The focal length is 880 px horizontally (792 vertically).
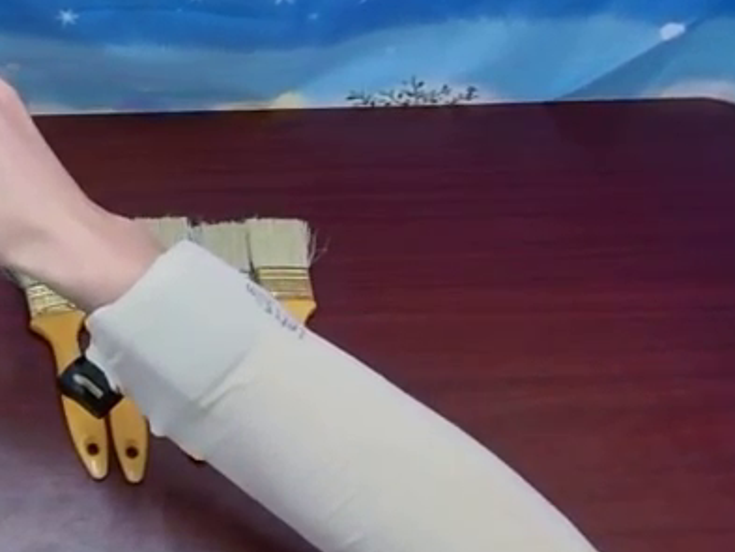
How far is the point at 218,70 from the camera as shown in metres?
0.616

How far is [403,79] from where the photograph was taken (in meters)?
0.704

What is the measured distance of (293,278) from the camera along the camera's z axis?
0.577 metres

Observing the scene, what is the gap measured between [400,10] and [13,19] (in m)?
0.263

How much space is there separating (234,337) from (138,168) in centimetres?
31.6

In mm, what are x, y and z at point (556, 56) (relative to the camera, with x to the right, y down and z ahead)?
(134, -183, 716)

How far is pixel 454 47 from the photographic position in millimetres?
691

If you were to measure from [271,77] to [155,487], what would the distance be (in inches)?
13.21

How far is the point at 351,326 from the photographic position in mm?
564

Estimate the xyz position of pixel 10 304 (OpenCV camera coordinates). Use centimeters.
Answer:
(-21.6, 2.2, 51.5)

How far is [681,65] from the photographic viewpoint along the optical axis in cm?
74.7

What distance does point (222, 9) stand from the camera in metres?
0.555

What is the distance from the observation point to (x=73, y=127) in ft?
2.131

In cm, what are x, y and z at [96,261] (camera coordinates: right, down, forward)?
(-10.6, -0.6, 34.4)

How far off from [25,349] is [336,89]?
333mm

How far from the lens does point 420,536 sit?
1.133 ft
